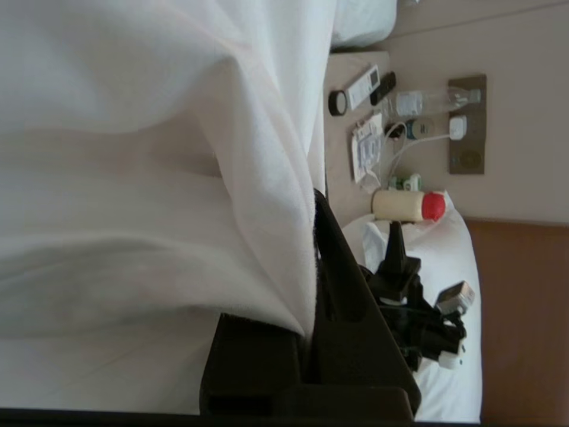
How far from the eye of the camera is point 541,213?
1.014 m

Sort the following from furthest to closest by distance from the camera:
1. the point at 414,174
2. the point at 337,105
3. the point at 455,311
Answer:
the point at 414,174
the point at 337,105
the point at 455,311

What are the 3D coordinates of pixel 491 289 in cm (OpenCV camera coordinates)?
(55.6, 20.7, 109.1)

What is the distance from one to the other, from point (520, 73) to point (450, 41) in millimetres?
182

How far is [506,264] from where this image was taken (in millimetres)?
1056

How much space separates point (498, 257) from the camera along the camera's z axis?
3.483ft

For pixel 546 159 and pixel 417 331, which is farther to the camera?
pixel 546 159

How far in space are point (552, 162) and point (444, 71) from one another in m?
0.338

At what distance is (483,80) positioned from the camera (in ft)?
3.277

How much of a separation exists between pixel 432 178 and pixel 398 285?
663 mm

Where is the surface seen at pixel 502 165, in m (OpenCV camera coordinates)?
(0.550, -0.120, 1.027)

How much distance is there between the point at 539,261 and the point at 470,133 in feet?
1.192

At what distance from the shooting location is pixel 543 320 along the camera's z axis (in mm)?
1046

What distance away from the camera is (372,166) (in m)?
1.000

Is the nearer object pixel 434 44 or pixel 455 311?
pixel 455 311

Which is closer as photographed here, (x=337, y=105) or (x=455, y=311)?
(x=455, y=311)

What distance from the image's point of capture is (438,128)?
3.520ft

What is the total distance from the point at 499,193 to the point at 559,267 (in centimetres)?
22.4

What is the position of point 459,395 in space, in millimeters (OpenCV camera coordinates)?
(424, 443, 970)

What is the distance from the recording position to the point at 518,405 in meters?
1.136

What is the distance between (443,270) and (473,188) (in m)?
0.317

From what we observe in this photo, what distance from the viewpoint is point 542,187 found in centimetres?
99.7

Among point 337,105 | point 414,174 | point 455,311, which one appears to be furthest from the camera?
point 414,174
